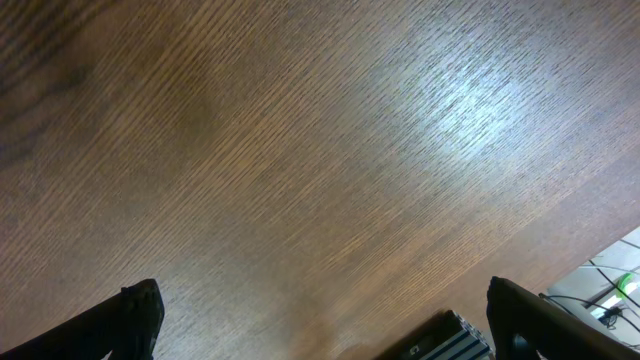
- Tell me how much more distant the surface at 637,152 is than the surface at 318,84.
- The surface at 637,152 sits deeper in the scene than the surface at 318,84, by 6.2 cm.
- depth from camera for the surface at 395,284
- The range from the camera to the surface at 395,284 is 26.2 cm.
- Are the camera and the surface at 515,41 less than 8 cm apart?
- no
- Depth reading at the surface at 84,67?
- The photo places the surface at 84,67 at a depth of 15.2 cm.
- Am I right that the surface at 146,195 is closer to the camera than the surface at 255,305, or not?
- yes
- Give me the direct distance from the surface at 395,284 to the surface at 318,84.
- The distance from the surface at 395,284 to the surface at 318,84 is 17.4 cm.
